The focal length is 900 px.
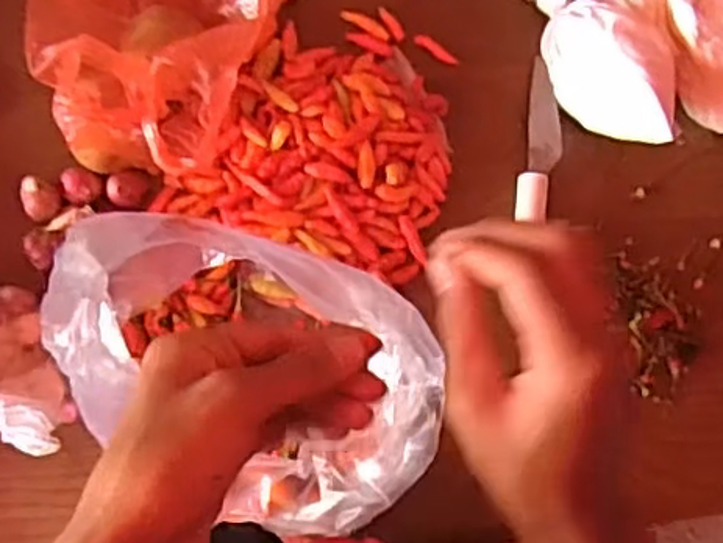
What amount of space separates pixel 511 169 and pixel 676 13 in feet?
0.54

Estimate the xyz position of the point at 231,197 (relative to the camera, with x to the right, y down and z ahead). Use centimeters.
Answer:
(-9.3, -5.2, 67.6)

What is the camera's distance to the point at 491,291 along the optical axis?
0.34 metres

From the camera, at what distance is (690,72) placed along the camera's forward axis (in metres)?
0.68

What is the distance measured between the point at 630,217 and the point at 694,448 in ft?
0.61

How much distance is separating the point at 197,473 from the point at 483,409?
109 mm

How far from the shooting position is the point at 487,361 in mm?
342

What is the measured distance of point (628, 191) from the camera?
0.70 meters

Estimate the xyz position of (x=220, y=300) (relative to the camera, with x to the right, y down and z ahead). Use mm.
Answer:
(-100, 23, 661)

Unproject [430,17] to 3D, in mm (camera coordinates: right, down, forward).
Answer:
(55, -193, 718)

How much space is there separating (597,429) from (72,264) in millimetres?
223

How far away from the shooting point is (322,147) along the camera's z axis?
0.68 metres

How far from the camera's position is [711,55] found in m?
0.66

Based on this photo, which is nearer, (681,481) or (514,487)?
(514,487)

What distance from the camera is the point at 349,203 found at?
66.7 cm

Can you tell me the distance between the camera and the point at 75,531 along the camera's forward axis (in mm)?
312

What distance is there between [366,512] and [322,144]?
0.901 ft

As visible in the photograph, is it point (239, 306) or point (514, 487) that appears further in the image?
point (239, 306)

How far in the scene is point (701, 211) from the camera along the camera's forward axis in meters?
0.70

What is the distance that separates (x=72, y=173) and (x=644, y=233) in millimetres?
428
